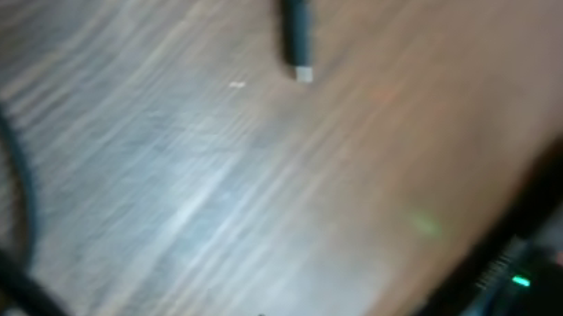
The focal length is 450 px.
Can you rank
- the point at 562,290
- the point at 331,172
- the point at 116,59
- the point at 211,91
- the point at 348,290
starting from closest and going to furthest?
the point at 116,59
the point at 211,91
the point at 331,172
the point at 348,290
the point at 562,290

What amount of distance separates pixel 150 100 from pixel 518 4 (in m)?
0.196

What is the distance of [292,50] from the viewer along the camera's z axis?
0.544 feet

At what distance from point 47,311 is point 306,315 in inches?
5.34

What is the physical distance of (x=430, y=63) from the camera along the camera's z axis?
0.712 ft

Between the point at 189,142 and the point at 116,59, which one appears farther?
the point at 189,142

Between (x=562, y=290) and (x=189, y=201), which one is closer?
(x=189, y=201)

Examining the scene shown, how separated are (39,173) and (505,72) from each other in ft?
0.784

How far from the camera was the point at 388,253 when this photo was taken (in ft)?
0.860

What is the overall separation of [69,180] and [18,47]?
0.140ft

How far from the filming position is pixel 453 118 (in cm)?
24.6

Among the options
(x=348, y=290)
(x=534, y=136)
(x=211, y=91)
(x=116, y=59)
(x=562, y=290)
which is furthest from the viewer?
(x=534, y=136)

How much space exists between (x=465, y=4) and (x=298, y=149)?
0.106 m

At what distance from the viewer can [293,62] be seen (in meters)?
0.162

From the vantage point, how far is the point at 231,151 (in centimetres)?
17.0

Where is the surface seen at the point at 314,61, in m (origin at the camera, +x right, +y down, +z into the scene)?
(0.012, -0.037, 0.176)

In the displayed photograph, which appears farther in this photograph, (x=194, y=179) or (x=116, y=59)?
(x=194, y=179)

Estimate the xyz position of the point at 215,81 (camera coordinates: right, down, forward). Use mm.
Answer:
(-23, -26, 155)

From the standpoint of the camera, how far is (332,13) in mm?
173

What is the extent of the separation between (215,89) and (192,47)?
0.017m

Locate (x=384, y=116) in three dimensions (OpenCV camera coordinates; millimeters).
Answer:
(48, -19, 213)

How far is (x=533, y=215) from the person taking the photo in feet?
1.034

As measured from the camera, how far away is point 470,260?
0.316 m
